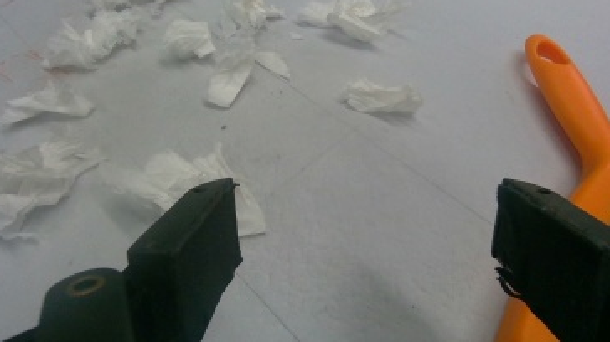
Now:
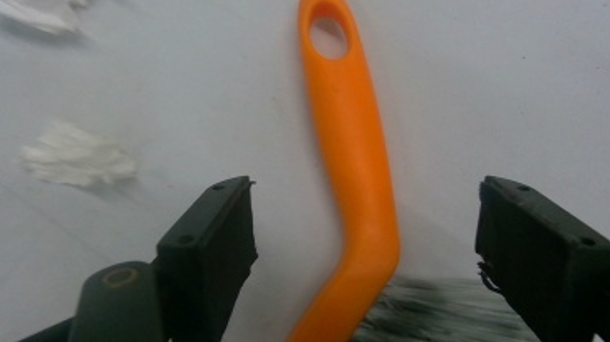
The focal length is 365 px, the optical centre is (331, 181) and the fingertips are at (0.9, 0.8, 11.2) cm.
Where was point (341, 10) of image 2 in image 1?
[553, 49]
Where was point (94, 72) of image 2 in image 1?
[384, 63]
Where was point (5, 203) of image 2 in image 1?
[325, 115]
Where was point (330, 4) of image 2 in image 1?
[548, 43]
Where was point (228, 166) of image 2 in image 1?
[479, 122]
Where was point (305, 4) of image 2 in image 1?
[533, 42]
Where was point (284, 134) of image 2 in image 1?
[517, 111]
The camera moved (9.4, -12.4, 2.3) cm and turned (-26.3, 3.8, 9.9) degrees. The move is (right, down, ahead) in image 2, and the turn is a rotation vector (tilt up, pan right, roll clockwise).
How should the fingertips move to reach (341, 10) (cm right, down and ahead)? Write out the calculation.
Same point in image 1: (553, 49)
Lens distortion: small
With the camera's turn undone = (553, 49) rotated by (26.3, -3.8, -9.9) degrees = (546, -240)
Disparity in y = -240 - 10 = -250 px
Pixels from centre = -240 - 181 = -421 px
Depth = (focal length * move down - pixels from centre * move ahead) / disparity = (365 * (-12.4) - (-421) * 2.3) / (-250) = (-4526 - (-968.3)) / (-250) = -3557.7 / (-250) = 14.2 cm
Right of the camera = (x - centre x) * depth / focal length = (341 - 331) * 14.2 / 365 = 0.4 cm
Down from the camera = (y - centre y) * depth / focal length = (10 - 181) * 14.2 / 365 = -6.7 cm
Offset = (right, down, depth) - fingertips = (0.4, -6.7, 14.2) - (0.9, 0.8, 11.2) = (-0.5, -7.5, 3.0) cm
Between the fingers? no
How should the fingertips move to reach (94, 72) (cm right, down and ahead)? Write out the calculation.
Same point in image 1: (384, 63)
Lens distortion: small
With the camera's turn undone = (384, 63) rotated by (26.3, -3.8, -9.9) degrees = (327, -180)
Disparity in y = -180 - 72 = -252 px
Pixels from centre = -180 - 181 = -361 px
Depth = (focal length * move down - pixels from centre * move ahead) / disparity = (365 * (-12.4) - (-361) * 2.3) / (-252) = (-4526 - (-830.3)) / (-252) = -3695.7 / (-252) = 14.7 cm
Right of the camera ≈ -9.7 cm
Down from the camera ≈ -4.4 cm
Offset = (right, down, depth) - fingertips = (-9.7, -4.4, 14.7) - (0.9, 0.8, 11.2) = (-10.6, -5.2, 3.5) cm
Between the fingers? no
